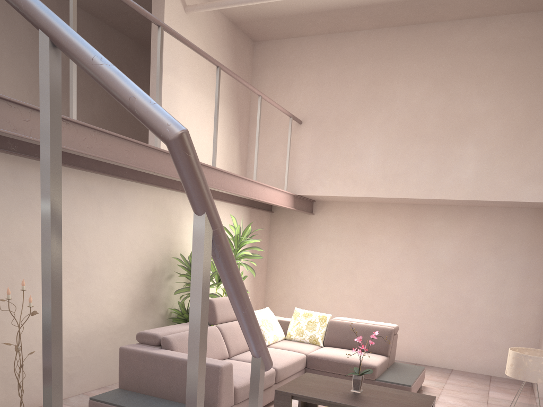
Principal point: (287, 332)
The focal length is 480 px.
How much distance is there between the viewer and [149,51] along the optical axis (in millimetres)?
7204

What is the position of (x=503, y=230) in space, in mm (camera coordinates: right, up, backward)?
(2820, 1329, -6285)

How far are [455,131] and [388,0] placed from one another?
1.60 metres

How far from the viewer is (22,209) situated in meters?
3.73

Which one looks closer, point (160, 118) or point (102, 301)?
point (160, 118)

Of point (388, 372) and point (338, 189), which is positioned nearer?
point (388, 372)

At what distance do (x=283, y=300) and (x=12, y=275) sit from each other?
4471 millimetres

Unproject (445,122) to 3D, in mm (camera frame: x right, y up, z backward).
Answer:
(1899, 2523, -5780)

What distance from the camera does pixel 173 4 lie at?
5077mm

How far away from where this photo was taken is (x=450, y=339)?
6.73 metres

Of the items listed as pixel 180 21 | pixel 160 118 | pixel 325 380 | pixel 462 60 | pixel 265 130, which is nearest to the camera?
pixel 160 118

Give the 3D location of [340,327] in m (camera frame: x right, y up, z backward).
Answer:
(0.63, 0.05, -5.71)

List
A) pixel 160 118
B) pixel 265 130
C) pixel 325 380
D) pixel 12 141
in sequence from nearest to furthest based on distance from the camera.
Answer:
pixel 160 118 → pixel 12 141 → pixel 325 380 → pixel 265 130

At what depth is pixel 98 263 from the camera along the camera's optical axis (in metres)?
4.52

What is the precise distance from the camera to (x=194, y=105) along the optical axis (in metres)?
5.64

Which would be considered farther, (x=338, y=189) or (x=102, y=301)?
(x=338, y=189)

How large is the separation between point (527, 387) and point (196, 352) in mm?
6032

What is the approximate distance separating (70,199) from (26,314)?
106cm

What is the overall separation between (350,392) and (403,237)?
3514 mm

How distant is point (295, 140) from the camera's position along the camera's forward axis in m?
6.57

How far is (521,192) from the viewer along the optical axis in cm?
555

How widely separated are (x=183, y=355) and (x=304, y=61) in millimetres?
4683

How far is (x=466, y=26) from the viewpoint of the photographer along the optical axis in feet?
18.2
